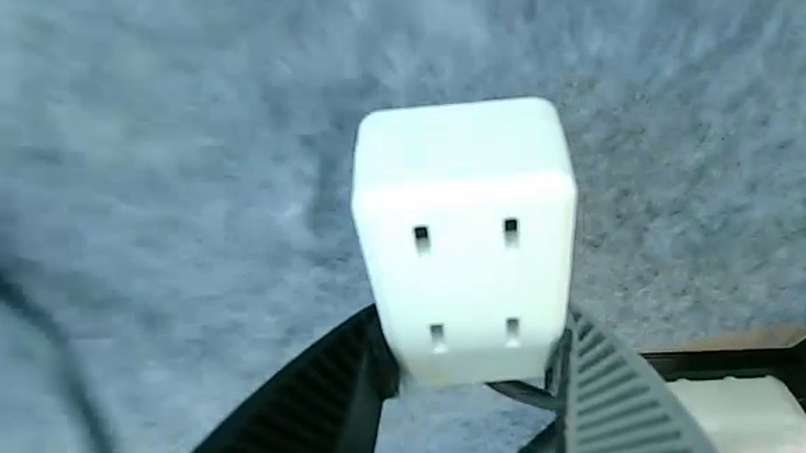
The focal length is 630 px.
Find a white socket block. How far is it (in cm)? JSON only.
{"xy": [466, 187], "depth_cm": 8.8}
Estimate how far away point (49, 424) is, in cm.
16.1
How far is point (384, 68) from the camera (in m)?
0.119
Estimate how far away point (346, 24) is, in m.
0.113
